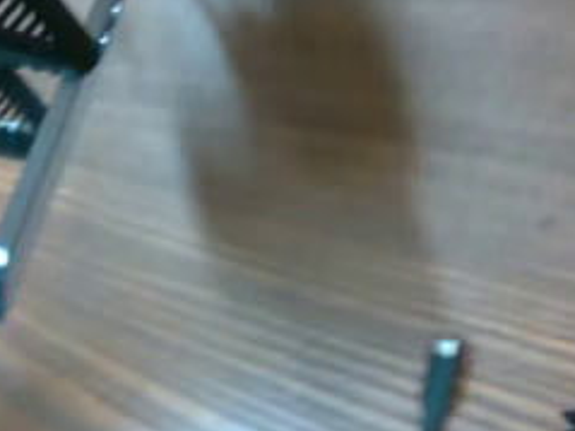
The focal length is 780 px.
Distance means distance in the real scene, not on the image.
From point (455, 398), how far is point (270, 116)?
0.155 m

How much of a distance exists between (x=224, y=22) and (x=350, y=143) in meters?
0.102

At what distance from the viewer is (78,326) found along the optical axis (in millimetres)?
440

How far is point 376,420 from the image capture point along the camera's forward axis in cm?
33.7

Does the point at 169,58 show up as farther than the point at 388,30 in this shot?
Yes

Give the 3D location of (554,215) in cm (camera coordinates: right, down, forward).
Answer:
(10.2, -0.1, 30.5)

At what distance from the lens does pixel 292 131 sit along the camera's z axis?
1.224 ft

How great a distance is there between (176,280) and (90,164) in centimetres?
9.6

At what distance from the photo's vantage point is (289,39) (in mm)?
379

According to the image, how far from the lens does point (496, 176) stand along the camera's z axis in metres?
0.318

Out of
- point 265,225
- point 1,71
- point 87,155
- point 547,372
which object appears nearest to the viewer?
point 547,372

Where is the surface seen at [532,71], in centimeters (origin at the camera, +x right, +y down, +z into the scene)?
(9.8, -5.8, 31.4)

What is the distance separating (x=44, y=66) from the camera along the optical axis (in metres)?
0.265

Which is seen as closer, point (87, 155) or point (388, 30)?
point (388, 30)

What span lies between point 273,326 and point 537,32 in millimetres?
174

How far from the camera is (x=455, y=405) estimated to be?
32.0 cm

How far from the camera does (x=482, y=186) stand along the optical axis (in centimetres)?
32.1

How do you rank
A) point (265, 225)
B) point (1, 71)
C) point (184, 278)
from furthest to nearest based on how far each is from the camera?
1. point (184, 278)
2. point (265, 225)
3. point (1, 71)

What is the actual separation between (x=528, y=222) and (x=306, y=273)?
0.336 feet

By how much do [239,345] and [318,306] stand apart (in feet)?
0.156

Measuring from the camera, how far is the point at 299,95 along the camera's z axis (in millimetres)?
373

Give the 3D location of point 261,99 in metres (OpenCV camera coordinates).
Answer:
(-0.013, -0.058, 0.385)

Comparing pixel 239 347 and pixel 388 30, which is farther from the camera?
pixel 239 347
